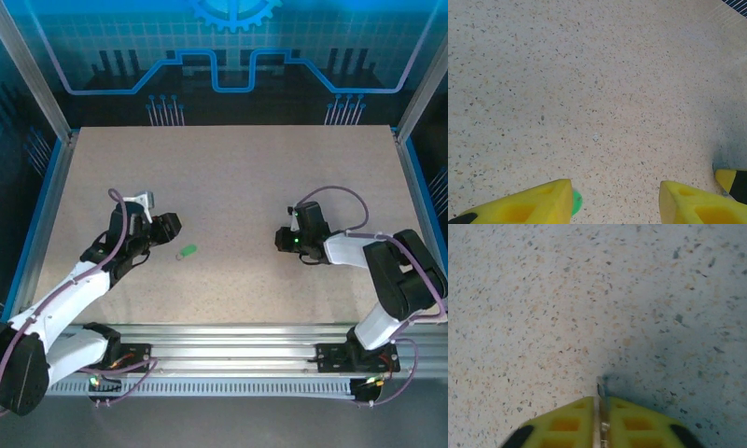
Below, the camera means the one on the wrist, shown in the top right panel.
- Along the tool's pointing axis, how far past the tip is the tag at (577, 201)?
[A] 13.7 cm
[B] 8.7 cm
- [B] 8.7 cm
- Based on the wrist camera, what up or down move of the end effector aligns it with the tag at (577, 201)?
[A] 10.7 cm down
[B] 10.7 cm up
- [A] 10.7 cm down
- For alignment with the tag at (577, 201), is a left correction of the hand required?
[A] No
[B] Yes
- [B] Yes
